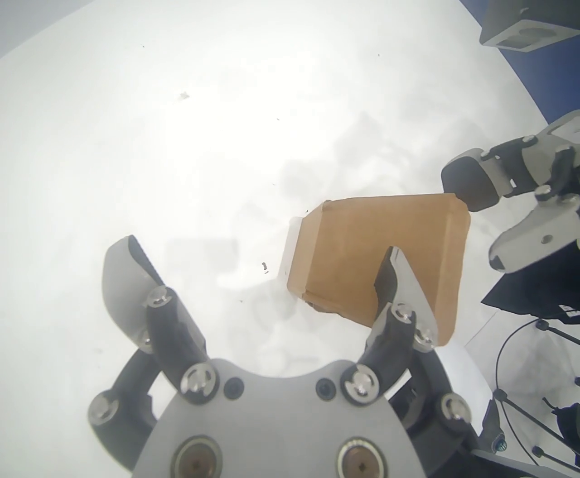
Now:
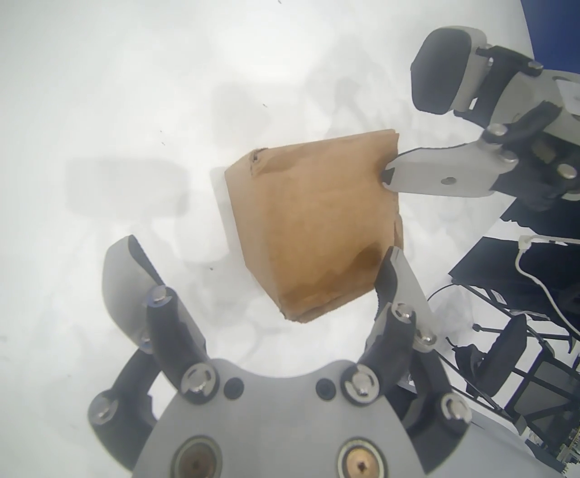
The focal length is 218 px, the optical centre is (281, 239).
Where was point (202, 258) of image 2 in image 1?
[234, 294]
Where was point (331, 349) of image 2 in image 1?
hidden
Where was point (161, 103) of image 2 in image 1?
[208, 195]
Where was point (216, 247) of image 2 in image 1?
[244, 285]
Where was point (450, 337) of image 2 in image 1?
[548, 397]
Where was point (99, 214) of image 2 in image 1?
[170, 265]
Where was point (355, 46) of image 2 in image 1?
[336, 133]
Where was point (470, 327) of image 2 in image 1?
[571, 382]
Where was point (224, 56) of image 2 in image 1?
[244, 161]
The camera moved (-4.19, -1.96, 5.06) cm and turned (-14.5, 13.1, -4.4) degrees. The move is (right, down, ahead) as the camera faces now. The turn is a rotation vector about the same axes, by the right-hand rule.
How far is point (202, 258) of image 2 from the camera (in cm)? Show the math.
Same point in image 1: (234, 294)
Lens distortion: small
With the camera's turn undone = (234, 294) rotated by (14.5, -13.1, 4.4) degrees = (178, 234)
Disparity in x = 178 - 202 = -24 px
Pixels from centre = 178 - 281 = -103 px
Depth = (focal length * move right - pixels from centre * move ahead) / disparity = (218 * (-4.19) - (-103) * 5.06) / (-24) = (-913.42 - (-521.18)) / (-24) = -392.24 / (-24) = 16.3 cm
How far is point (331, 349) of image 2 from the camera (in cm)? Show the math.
Same point in image 1: hidden, so can't triangulate
Depth by eye ~ 22.9 cm
